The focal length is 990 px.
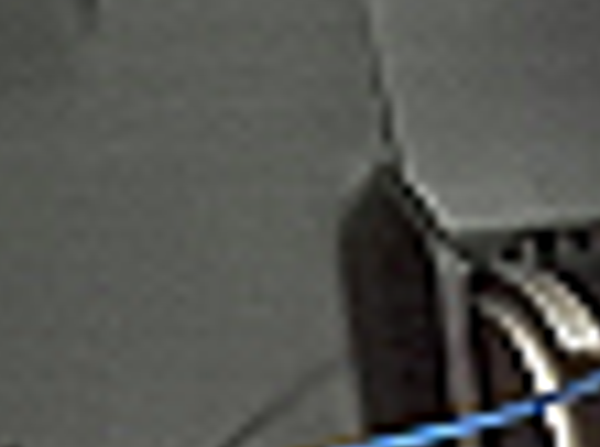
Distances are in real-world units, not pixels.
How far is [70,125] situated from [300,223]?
0.359 ft

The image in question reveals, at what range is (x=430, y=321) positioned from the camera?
17.51 inches

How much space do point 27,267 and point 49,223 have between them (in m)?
0.02

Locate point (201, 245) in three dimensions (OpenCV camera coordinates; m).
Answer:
(-0.043, 0.009, 0.429)

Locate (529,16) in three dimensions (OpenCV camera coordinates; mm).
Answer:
(119, -109, 520)

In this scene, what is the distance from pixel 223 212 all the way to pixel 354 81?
8.8cm

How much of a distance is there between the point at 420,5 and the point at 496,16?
0.04 metres

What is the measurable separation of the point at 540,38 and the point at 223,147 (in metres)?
0.19

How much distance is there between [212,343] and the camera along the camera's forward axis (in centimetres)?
42.5

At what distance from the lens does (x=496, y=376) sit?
0.39m

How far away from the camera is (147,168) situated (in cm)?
42.8

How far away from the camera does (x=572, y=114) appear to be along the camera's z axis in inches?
20.41

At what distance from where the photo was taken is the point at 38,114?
0.42m

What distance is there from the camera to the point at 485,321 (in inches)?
15.40

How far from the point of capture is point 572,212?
50.9 centimetres

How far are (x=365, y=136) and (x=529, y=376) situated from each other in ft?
0.44

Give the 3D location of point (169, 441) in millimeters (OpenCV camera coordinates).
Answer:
(-55, 89, 416)

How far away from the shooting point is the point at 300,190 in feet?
1.45
